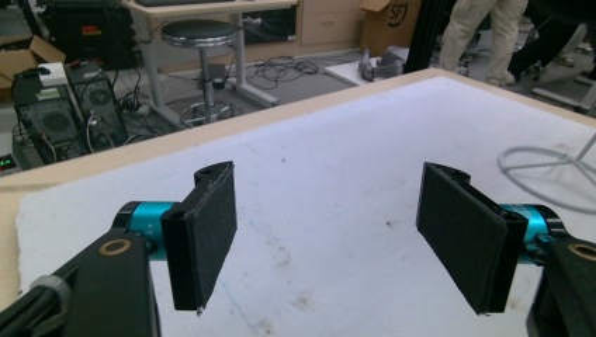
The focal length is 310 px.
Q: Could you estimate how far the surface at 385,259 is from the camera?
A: The surface at 385,259 sits about 0.9 ft away.
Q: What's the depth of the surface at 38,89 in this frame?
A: It's roughly 4.0 ft from the lens.
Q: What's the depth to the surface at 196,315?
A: I'd estimate 0.8 ft.
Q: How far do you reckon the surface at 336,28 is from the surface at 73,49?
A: Somewhere around 7.3 ft.
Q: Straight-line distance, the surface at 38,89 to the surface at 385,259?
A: About 4.9 ft, straight-line.
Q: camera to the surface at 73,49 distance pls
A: The camera is 7.1 ft from the surface at 73,49.
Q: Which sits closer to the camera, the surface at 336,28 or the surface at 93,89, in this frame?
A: That would be the surface at 93,89.
